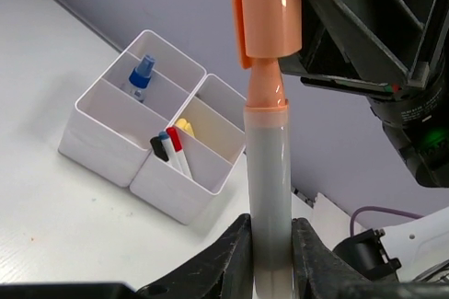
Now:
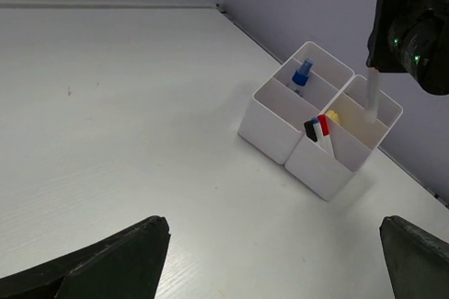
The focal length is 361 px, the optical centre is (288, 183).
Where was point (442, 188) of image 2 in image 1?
[300, 180]
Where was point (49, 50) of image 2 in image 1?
out of view
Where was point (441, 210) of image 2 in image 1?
[302, 206]
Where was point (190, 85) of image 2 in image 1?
out of view
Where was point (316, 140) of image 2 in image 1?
[167, 159]
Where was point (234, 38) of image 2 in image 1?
[39, 8]
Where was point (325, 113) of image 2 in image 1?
[175, 124]
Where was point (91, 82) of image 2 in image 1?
out of view
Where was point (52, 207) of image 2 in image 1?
out of view
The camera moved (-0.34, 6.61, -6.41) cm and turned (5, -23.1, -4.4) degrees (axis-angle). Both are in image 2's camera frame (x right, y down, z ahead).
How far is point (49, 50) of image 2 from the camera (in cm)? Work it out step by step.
Same point in image 1: out of view, so can't triangulate
Depth by eye ≈ 49.1 cm
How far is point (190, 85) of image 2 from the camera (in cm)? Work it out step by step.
Same point in image 1: out of view, so can't triangulate
Depth by eye ≈ 58.9 cm
